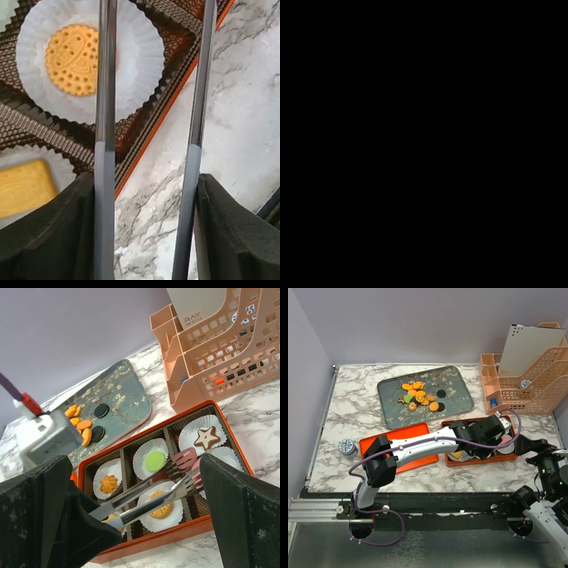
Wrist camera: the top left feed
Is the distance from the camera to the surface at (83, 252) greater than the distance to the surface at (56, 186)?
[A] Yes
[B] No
[B]
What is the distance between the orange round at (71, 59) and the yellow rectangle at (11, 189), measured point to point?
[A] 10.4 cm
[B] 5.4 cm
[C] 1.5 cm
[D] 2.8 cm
[A]
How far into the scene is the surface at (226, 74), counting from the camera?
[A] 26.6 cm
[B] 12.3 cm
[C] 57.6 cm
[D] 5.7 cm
[A]
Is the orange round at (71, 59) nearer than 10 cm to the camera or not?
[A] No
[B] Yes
[A]
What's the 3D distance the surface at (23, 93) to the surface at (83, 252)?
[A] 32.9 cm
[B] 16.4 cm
[B]
